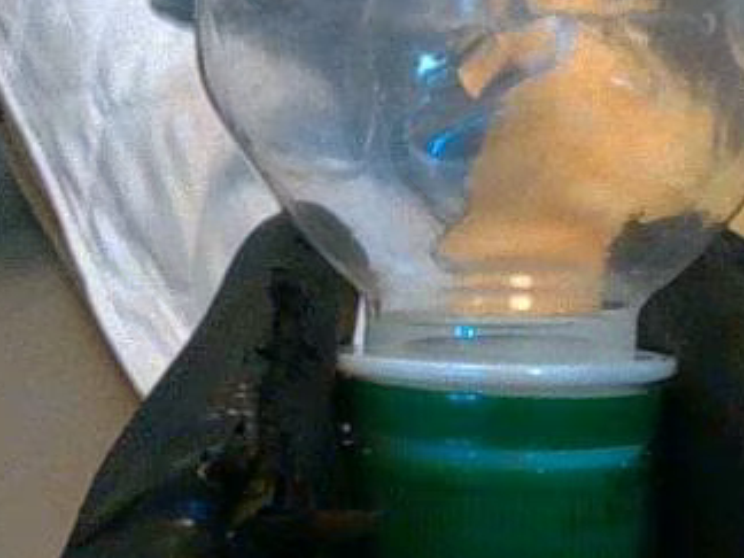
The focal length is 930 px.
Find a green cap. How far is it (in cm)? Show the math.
Location: (508, 547)
Edges: (377, 514), (655, 520)
Span in the image = sqrt((655 - 377)^2 + (520 - 514)^2) = 278 px
Physical span: about 2.1 cm
Distance from the camera = focal length * physical span / span in the image = 930 * 2.1 / 278 = 7.0 cm
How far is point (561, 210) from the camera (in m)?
0.075
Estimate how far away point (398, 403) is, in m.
0.069
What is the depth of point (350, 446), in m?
0.071
